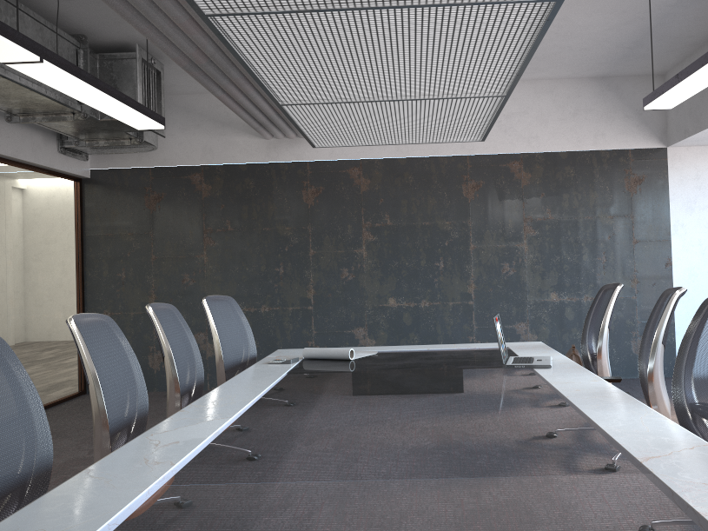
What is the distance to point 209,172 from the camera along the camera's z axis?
28.8ft

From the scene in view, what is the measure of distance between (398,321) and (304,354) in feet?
12.2

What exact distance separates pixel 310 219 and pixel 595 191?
126 inches

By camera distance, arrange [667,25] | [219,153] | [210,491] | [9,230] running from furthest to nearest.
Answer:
1. [219,153]
2. [9,230]
3. [667,25]
4. [210,491]

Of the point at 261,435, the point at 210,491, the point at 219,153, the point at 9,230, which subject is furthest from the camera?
the point at 219,153

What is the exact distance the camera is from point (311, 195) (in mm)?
8686

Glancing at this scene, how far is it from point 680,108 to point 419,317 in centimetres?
357

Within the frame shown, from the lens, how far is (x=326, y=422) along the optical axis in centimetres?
293

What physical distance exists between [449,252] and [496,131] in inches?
57.1

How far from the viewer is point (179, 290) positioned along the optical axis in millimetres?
8802

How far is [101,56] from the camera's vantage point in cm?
678

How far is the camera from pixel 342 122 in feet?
17.1

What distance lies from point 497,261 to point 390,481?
6622 mm

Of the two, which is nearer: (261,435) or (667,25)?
(261,435)

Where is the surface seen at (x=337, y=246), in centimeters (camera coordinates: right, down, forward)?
(-18, -22, 866)

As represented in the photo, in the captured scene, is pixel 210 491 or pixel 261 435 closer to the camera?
pixel 210 491

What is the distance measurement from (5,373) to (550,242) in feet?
22.3

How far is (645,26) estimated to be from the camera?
259 inches

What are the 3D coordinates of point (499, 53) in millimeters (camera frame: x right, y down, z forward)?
(689, -1001, 3583)

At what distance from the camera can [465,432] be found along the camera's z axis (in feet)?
8.74

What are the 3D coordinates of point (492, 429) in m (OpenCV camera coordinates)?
(0.49, 0.57, 2.68)

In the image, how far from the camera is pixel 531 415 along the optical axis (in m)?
2.90

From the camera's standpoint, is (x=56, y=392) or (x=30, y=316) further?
(x=56, y=392)
